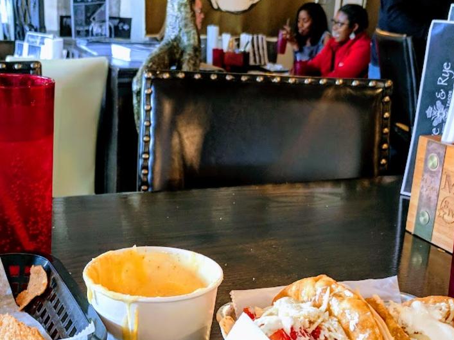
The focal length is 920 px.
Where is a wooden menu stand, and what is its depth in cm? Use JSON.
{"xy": [435, 190], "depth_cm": 95.2}
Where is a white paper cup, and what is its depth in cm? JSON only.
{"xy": [157, 315], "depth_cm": 64.8}
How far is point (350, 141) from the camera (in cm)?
132.1
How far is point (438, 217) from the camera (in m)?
0.950
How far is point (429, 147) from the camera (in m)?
0.963
